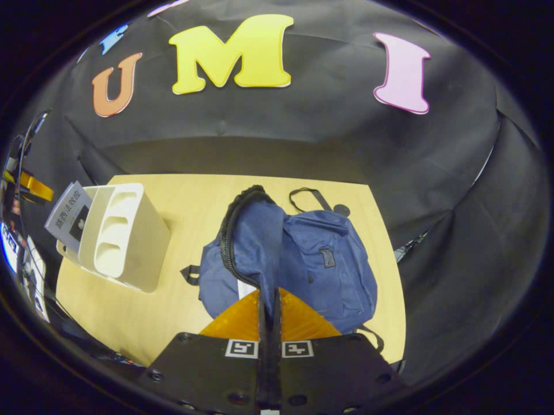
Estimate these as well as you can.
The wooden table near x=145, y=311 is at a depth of 291 mm.
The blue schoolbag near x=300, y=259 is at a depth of 388 mm.
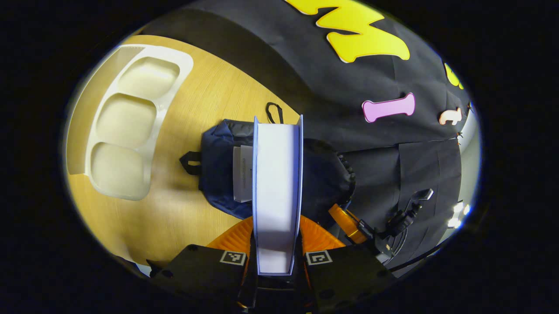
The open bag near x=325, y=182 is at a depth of 247 mm.
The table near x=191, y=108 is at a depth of 296 mm.
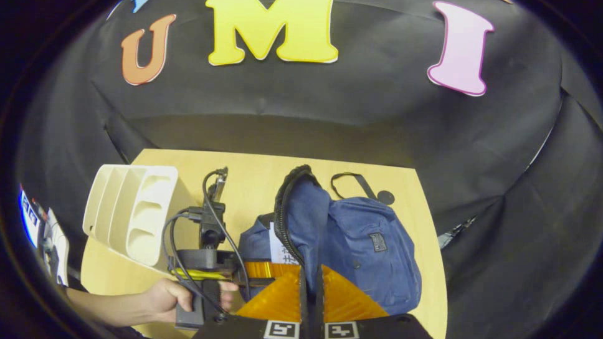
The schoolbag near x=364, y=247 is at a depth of 365 mm.
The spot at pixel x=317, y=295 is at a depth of 91 mm.
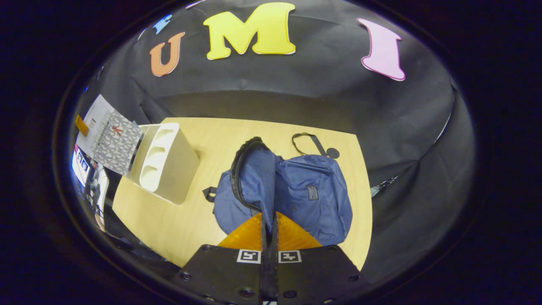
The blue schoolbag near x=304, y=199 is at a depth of 348 mm.
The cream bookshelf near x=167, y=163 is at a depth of 288 mm.
